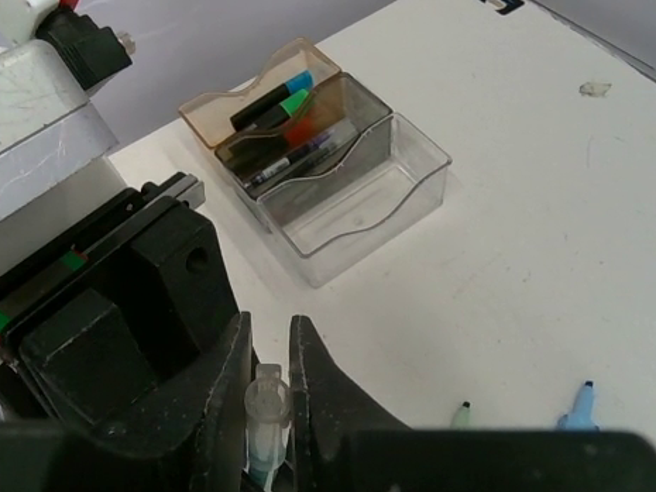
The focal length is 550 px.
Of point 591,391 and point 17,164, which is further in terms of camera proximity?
point 591,391

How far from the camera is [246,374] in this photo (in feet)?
0.383

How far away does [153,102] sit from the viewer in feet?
2.223

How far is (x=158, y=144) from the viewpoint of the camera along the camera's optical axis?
641 mm

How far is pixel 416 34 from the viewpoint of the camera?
681mm

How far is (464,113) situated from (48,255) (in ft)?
1.745

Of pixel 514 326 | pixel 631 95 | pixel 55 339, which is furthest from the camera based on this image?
pixel 631 95

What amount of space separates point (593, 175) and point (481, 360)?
0.220 metres

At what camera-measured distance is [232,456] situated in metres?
0.097

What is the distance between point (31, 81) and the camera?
0.312 ft

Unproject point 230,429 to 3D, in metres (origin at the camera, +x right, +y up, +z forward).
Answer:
(-0.017, -0.032, 0.094)

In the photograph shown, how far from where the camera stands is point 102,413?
5.30 inches

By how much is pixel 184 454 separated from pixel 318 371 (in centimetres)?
4.6

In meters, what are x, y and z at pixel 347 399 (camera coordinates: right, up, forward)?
(0.003, -0.025, 0.090)

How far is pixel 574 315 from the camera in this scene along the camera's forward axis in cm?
46.8

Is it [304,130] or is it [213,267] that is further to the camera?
[304,130]

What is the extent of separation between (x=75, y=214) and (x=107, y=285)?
0.021 meters

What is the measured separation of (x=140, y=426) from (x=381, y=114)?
19.77 inches

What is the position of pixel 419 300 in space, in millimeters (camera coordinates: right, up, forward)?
(80, -49, 493)

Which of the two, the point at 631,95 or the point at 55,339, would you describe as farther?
the point at 631,95

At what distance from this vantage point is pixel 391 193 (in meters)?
0.559

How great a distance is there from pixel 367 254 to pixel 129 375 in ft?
1.293

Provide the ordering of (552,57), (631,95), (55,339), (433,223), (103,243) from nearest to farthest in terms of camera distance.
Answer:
(55,339), (103,243), (433,223), (631,95), (552,57)
